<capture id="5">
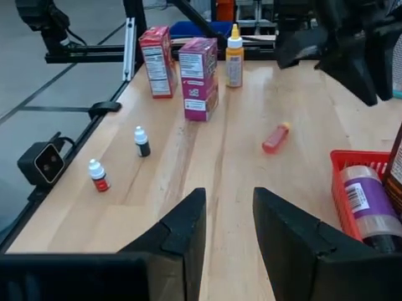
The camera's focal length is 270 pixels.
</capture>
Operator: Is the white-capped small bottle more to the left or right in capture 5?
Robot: left
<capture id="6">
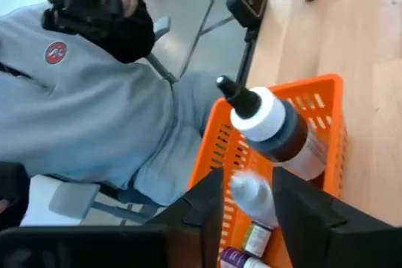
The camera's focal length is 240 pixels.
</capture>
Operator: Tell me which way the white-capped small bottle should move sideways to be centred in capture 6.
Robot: left
